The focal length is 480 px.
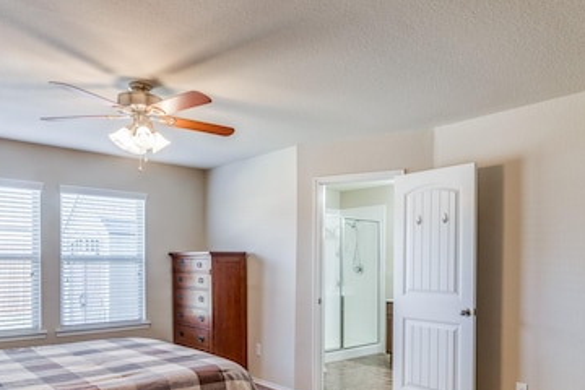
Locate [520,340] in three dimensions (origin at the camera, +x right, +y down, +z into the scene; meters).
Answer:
(1.58, 1.01, 3.18)

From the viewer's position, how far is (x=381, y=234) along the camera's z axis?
6.26 meters

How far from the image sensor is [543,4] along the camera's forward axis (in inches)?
82.2

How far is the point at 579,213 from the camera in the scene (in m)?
3.00

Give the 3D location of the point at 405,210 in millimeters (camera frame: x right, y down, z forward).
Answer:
(905, 135, 3819)

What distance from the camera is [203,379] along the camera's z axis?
2342 mm

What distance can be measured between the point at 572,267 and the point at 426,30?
71.9 inches

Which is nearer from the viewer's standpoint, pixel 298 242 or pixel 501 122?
pixel 501 122

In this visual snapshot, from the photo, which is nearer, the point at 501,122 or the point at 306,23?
the point at 306,23

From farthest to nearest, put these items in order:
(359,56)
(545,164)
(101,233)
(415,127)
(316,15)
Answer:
(101,233)
(415,127)
(545,164)
(359,56)
(316,15)

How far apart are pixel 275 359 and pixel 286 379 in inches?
9.3

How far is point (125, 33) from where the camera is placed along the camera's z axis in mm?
2372

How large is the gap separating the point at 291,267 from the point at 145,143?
2.06 m

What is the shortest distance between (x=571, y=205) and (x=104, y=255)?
414 cm

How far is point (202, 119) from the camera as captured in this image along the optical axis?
12.6 feet

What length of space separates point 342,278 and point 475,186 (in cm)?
302

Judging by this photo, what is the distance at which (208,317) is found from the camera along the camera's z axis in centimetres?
461

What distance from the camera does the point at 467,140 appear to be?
143 inches

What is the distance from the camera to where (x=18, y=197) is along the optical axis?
173 inches

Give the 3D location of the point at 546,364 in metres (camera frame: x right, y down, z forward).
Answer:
(1.70, 1.13, 3.03)

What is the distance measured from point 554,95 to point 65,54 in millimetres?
2875

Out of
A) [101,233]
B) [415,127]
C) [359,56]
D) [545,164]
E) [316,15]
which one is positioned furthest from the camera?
[101,233]

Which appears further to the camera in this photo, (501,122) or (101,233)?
(101,233)
